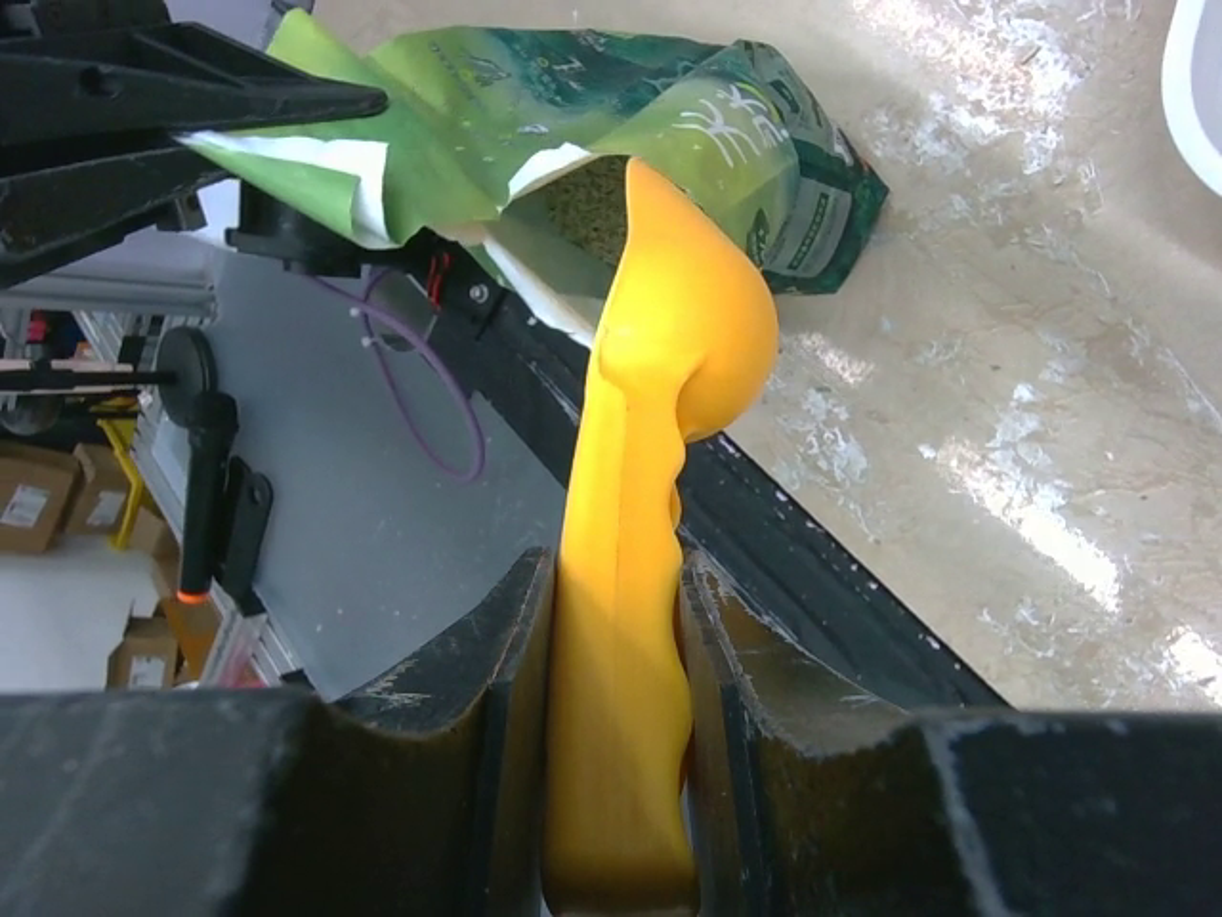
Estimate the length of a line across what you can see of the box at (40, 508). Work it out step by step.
Actual size ≈ 32.2 cm
Opposite edges: (40, 449), (40, 553)
Size in the image = 553 - 449 = 104 px
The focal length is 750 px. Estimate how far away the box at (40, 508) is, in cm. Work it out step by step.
Depth = focal length × actual size / size in the image = 750 × 32.2 / 104 = 232.2 cm
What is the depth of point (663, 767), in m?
0.105
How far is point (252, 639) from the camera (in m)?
0.818
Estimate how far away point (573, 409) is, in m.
0.519
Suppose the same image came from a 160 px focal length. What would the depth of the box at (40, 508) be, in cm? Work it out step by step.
Depth = focal length × actual size / size in the image = 160 × 32.2 / 104 = 49.5 cm
